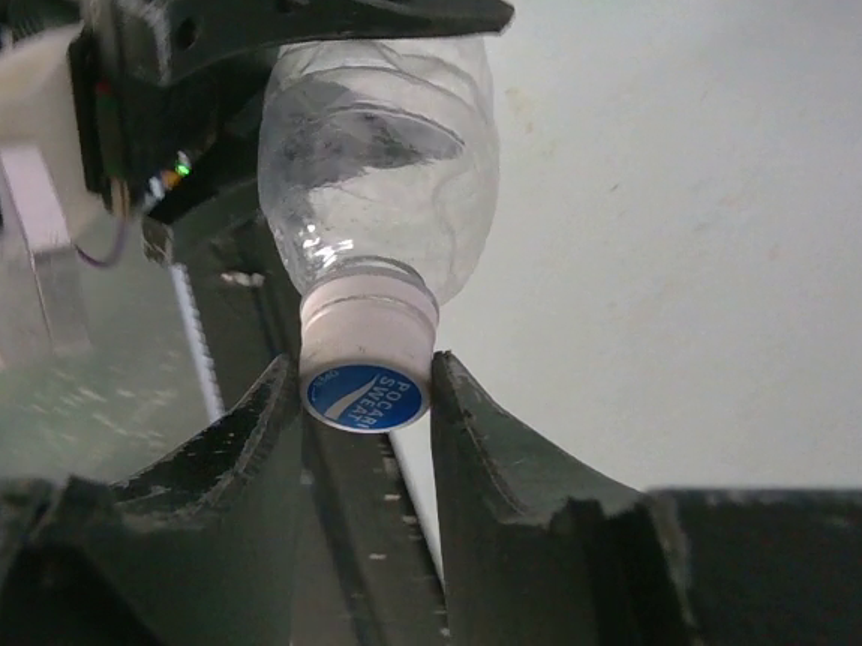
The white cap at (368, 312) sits 0.132 metres from the camera.
